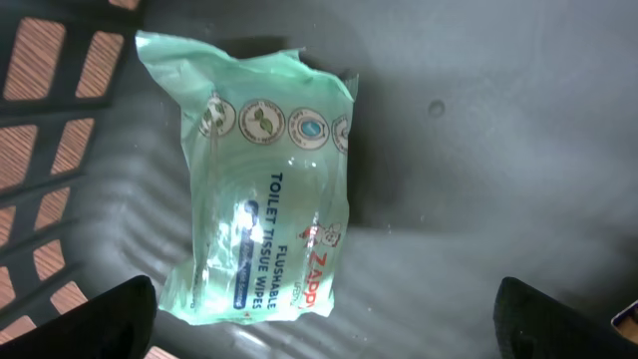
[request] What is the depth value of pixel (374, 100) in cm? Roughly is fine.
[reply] 13 cm.
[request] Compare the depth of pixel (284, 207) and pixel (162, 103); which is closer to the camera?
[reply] Pixel (284, 207).
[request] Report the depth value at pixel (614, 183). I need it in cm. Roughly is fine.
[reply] 14 cm.
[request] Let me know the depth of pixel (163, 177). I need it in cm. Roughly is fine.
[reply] 16 cm.
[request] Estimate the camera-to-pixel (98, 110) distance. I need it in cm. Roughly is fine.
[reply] 13 cm.
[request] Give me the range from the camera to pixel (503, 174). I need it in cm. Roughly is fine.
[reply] 14 cm.
